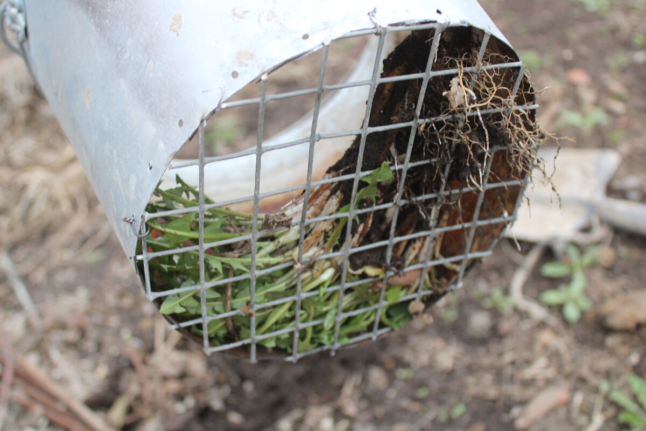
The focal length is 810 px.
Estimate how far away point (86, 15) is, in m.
0.187
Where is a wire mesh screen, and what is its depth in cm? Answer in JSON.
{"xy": [349, 207], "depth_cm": 19.2}
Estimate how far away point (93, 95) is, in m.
0.183
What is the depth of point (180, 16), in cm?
16.9
